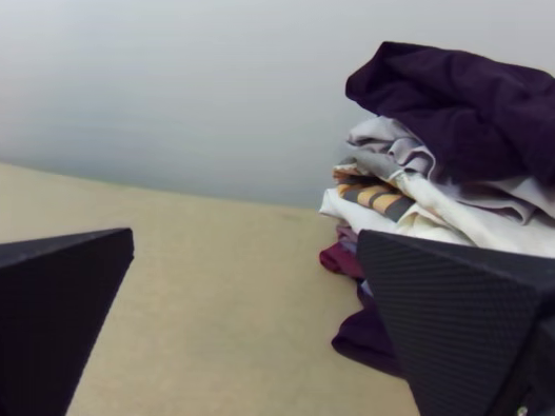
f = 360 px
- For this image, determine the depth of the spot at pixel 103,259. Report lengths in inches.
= 3.3
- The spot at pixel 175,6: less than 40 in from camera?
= Yes
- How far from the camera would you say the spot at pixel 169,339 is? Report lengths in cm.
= 27.4
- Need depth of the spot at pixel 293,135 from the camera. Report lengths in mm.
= 598
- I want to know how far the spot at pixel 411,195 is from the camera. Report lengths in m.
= 0.264
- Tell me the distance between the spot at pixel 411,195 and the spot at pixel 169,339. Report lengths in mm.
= 222
